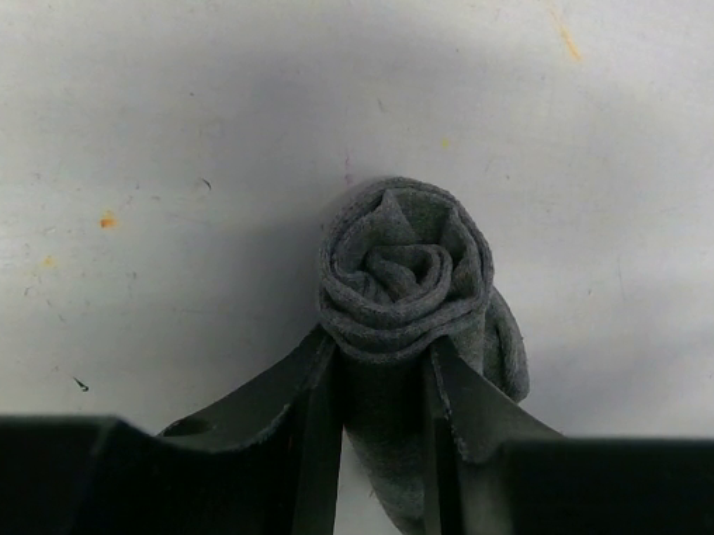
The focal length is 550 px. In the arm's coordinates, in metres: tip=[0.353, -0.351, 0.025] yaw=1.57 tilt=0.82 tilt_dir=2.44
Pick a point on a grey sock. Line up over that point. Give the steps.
Grey sock: at (404, 259)
Going straight down, the gripper lands at: (359, 310)
Error right in the picture ≈ 0.000 m
Error up in the picture ≈ 0.021 m
Picture right, in the arm's axes = (cos(yaw), sin(yaw)) = (cos(1.57), sin(1.57)) = (0.001, 1.000)
Picture up, in the arm's axes = (-sin(yaw), cos(yaw)) = (-1.000, 0.001)
Move = error right × picture right + error up × picture up = 0.000 × (0.001, 1.000) + 0.021 × (-1.000, 0.001) = (-0.021, 0.000) m
Target = tip + move = (0.353, -0.351) + (-0.021, 0.000) = (0.332, -0.351) m
Distance to move = √((-0.021)² + 0.000²) = 0.021 m
Lined up before moving (within 0.02 m)? 0.021 ≥ 0.02, so no
